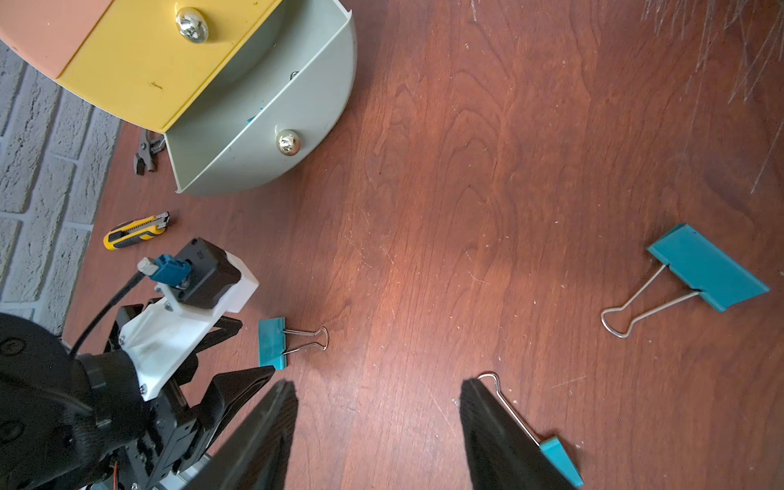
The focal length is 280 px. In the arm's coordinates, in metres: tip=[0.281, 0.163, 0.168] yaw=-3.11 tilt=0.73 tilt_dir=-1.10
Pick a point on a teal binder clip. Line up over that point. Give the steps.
Teal binder clip: at (703, 261)
Going straight down, the gripper lands at: (447, 337)
Error right in the image ≈ 0.170 m
Error up in the image ≈ 0.055 m
Image right, in the arm's axes = (cos(yaw), sin(yaw)) = (cos(-3.11), sin(-3.11)) = (-1.000, -0.032)
Image up, in the arm's axes = (-sin(yaw), cos(yaw)) = (0.032, -1.000)
Move = error right × image right + error up × image up = 0.170 × (-1.000, -0.032) + 0.055 × (0.032, -1.000) = (-0.168, -0.060) m
Goal = tip + move = (0.281, 0.163) + (-0.168, -0.060) = (0.113, 0.103) m
Distance to move = √((-0.168)² + (-0.060)²) = 0.178 m
Lined up to begin with (within 0.02 m)? 0.178 ≥ 0.02, so no
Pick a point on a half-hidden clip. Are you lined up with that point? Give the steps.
Half-hidden clip: at (548, 446)
Going straight down, the gripper lands at: (447, 337)
Error right in the image ≈ 0.070 m
Error up in the image ≈ -0.066 m
Image right, in the arm's axes = (cos(yaw), sin(yaw)) = (cos(-3.11), sin(-3.11)) = (-1.000, -0.032)
Image up, in the arm's axes = (-sin(yaw), cos(yaw)) = (0.032, -1.000)
Move = error right × image right + error up × image up = 0.070 × (-1.000, -0.032) + (-0.066) × (0.032, -1.000) = (-0.072, 0.064) m
Goal = tip + move = (0.281, 0.163) + (-0.072, 0.064) = (0.209, 0.227) m
Distance to move = √((-0.072)² + 0.064²) = 0.096 m
Lined up (within 0.02 m)? 0.096 ≥ 0.02, so no
